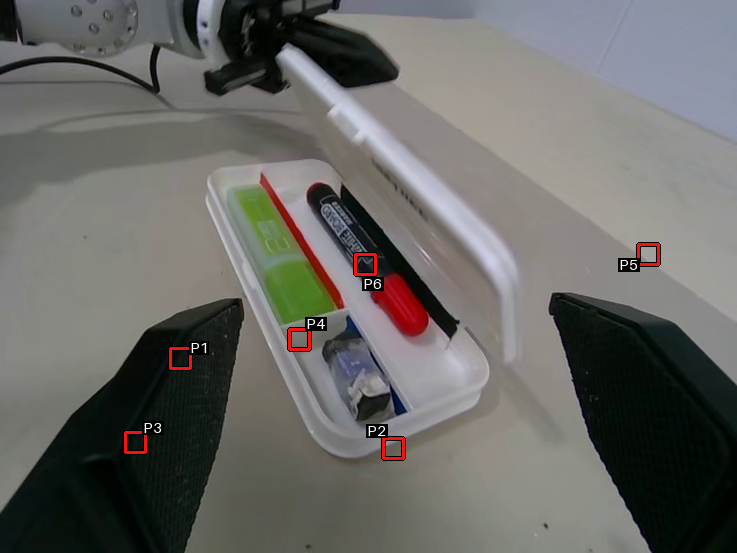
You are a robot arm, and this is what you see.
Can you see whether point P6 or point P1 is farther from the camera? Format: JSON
{"result": "point P6"}
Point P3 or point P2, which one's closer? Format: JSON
{"result": "point P3"}
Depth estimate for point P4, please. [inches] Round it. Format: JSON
{"result_in": 9}
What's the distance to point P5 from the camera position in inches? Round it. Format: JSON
{"result_in": 14}
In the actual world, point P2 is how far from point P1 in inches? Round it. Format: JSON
{"result_in": 6}
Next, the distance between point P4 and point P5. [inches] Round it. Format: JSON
{"result_in": 12}
